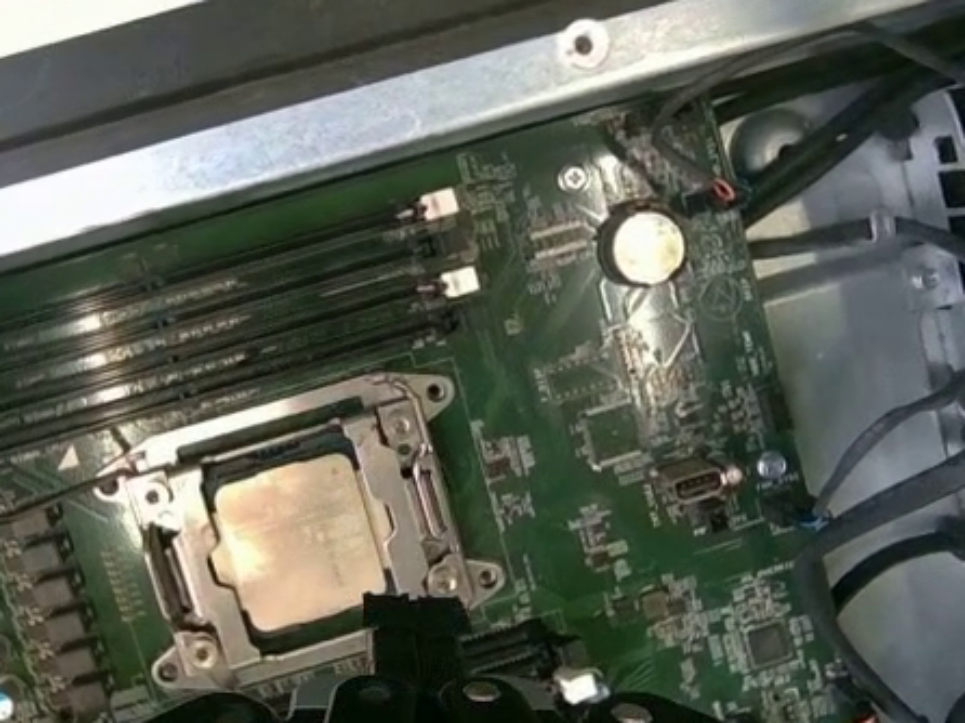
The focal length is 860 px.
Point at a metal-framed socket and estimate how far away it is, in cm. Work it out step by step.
Position in the image: (299, 531)
Edge pixels: (148, 572), (447, 493)
Apparent size = √((447 - 148)² + (572 - 493)²) = 309 px
Physical size ≈ 8.6 cm
Depth = focal length · physical size / apparent size = 860 · 8.6 / 309 = 23.9 cm
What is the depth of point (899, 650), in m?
0.269
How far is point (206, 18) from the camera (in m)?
0.084
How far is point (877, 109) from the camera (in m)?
0.247
